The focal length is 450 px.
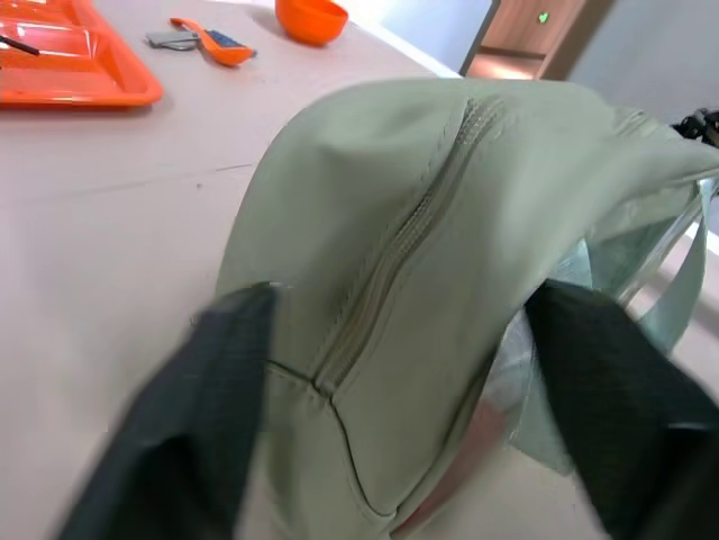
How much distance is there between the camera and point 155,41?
0.460 metres

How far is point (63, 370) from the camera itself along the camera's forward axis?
187 millimetres

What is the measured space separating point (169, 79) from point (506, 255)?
441mm

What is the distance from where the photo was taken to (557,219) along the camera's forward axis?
90 mm

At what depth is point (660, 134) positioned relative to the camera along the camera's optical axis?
13.3 cm

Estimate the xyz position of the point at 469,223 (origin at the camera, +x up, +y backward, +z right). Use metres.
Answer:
(0.010, -0.091, 0.022)

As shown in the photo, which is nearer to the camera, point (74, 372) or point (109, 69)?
point (74, 372)

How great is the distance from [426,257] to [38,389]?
0.175 meters

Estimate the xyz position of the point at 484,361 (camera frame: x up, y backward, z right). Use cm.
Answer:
(-1.8, -8.6, 2.4)

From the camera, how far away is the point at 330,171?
4.26 inches

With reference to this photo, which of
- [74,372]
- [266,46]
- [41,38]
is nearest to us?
[74,372]

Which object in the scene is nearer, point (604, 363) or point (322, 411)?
point (604, 363)

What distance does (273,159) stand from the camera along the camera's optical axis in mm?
118

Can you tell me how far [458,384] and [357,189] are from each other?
0.049 m

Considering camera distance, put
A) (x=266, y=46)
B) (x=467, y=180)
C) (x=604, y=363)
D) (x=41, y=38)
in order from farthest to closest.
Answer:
1. (x=266, y=46)
2. (x=41, y=38)
3. (x=467, y=180)
4. (x=604, y=363)

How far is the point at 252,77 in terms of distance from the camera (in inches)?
19.65

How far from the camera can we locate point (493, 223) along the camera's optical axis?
0.088m

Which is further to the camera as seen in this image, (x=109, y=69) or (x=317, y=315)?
(x=109, y=69)

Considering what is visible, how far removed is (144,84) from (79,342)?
9.96 inches

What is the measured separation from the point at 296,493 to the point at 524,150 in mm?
108

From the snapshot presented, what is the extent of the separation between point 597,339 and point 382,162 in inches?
2.25

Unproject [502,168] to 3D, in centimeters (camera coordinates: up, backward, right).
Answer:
(2.1, -9.2, 3.0)

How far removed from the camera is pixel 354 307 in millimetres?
107
